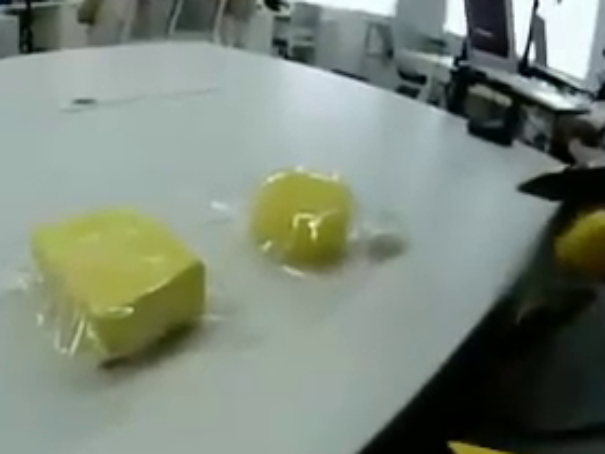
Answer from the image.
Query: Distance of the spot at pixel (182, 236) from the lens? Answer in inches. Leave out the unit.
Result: 13.4
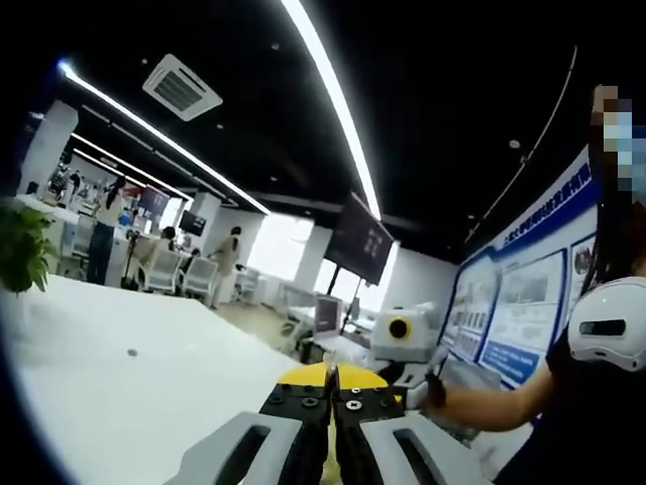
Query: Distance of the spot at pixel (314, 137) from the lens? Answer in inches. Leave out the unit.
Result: 90.1
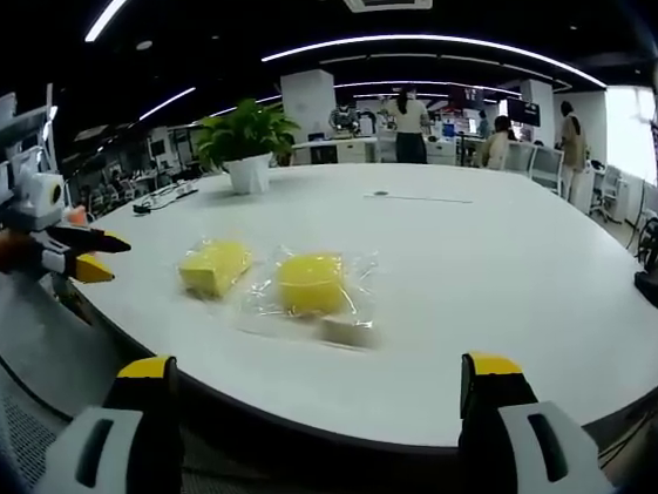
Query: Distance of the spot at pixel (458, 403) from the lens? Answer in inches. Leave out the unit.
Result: 5.8
